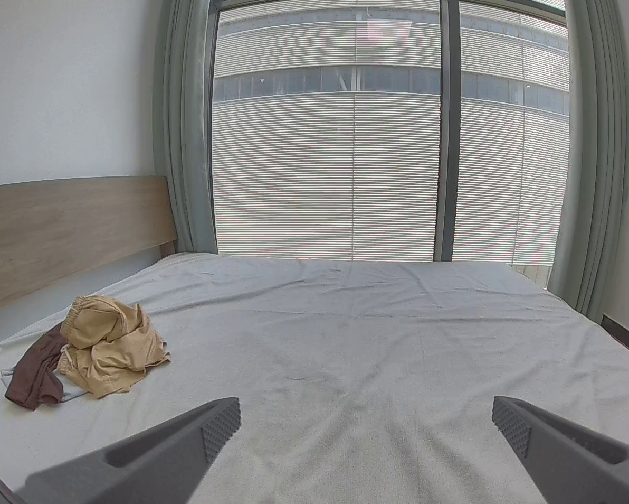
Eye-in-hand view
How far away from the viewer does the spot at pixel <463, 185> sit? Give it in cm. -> Approximately 132 cm
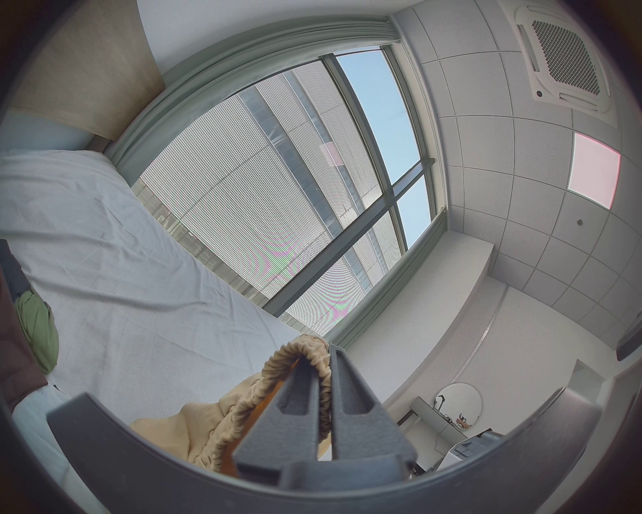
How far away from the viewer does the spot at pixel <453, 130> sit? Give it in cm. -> Approximately 135 cm
